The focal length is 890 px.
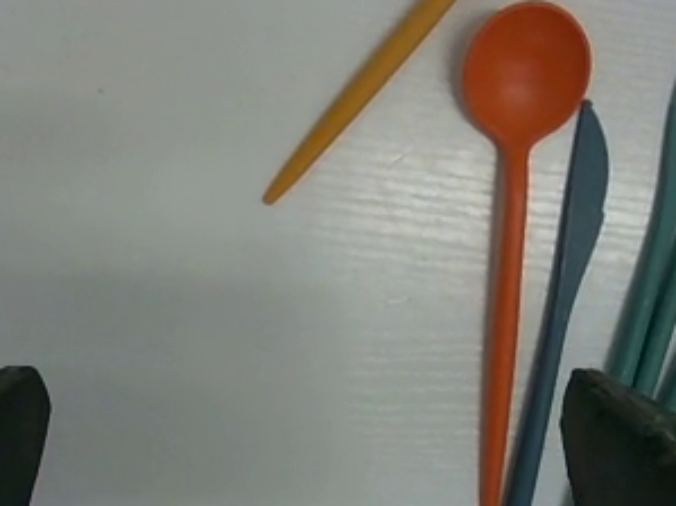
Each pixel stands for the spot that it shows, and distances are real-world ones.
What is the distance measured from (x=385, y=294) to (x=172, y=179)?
78 millimetres

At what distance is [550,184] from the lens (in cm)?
29.5

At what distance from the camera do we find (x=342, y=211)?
288 mm

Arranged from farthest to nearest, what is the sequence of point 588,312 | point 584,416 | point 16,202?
point 588,312, point 16,202, point 584,416

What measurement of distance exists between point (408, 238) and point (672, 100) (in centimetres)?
10.0

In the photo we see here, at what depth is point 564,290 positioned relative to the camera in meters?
0.296

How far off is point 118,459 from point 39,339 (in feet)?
0.152

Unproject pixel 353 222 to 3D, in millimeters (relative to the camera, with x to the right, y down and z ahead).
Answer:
(5, -10, 288)

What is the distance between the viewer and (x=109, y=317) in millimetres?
281

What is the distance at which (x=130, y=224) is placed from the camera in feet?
0.919

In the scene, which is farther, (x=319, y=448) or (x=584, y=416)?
(x=319, y=448)

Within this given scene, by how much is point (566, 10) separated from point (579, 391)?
0.186 metres

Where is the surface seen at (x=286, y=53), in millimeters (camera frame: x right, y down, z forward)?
(-17, -63, 283)

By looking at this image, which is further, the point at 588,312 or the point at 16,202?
the point at 588,312

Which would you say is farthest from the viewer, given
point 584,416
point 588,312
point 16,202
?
point 588,312

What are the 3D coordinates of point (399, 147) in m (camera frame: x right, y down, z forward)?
(0.020, -0.034, 0.288)

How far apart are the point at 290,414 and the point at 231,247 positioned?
0.058 metres

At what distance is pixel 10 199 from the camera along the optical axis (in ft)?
0.904

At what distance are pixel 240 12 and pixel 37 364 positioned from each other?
0.423 ft

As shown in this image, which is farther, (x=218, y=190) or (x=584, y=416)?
(x=218, y=190)

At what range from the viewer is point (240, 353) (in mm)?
286

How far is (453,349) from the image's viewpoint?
0.294 m

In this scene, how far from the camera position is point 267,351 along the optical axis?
287 millimetres
